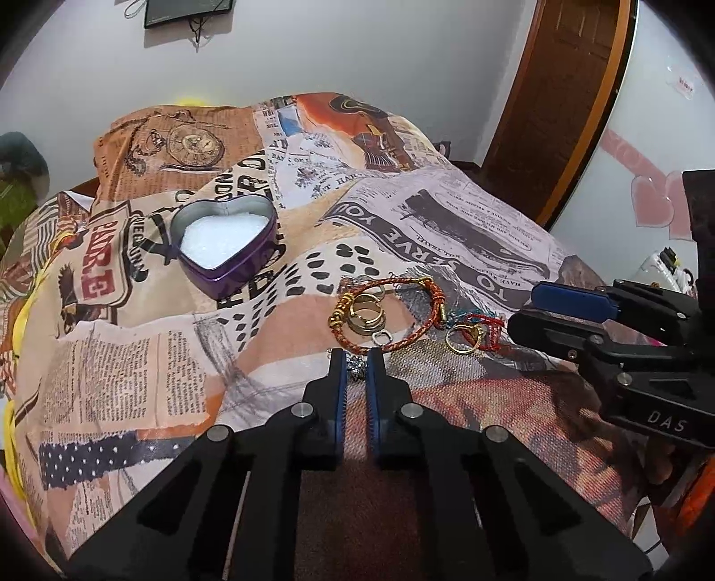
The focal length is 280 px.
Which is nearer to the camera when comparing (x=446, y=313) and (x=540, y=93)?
(x=446, y=313)

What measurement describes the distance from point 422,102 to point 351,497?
186.5 centimetres

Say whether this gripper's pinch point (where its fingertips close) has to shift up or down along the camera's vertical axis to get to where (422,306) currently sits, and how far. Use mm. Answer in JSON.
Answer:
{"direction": "up", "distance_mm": 23}

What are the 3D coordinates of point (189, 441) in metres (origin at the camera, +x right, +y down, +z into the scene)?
(-0.098, 0.088, 0.117)

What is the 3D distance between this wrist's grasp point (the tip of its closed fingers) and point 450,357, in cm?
5.0

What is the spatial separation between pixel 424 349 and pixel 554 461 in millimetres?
91

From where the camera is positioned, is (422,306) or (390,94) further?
(390,94)

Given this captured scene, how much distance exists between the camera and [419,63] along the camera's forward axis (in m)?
1.175

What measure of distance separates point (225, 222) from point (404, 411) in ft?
0.733

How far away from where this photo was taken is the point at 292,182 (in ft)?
1.029

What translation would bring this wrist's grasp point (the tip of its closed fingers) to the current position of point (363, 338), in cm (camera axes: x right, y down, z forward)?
(0.3, -0.8, 1.6)

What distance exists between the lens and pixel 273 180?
1.047ft

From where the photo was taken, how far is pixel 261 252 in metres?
0.220

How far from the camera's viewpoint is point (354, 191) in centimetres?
26.1

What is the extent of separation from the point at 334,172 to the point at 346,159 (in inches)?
4.95

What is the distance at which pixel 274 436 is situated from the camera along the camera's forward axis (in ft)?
0.217

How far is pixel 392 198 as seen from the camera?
0.866 feet

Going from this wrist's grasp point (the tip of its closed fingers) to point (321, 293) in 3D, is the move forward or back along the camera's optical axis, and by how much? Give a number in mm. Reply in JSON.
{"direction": "forward", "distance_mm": 36}

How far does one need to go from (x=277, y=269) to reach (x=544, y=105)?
2044 millimetres

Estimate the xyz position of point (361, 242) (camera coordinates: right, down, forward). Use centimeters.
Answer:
(0.2, -3.4, 20.2)

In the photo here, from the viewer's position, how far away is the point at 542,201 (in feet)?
4.926

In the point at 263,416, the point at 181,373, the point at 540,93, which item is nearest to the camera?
the point at 263,416

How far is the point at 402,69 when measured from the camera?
1.184m

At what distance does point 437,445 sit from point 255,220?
8.92 inches

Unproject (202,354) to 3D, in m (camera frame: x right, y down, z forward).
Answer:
(-0.107, 0.046, 0.162)

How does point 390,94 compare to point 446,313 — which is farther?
point 390,94

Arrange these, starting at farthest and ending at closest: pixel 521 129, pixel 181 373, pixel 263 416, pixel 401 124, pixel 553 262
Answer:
pixel 521 129
pixel 401 124
pixel 553 262
pixel 181 373
pixel 263 416
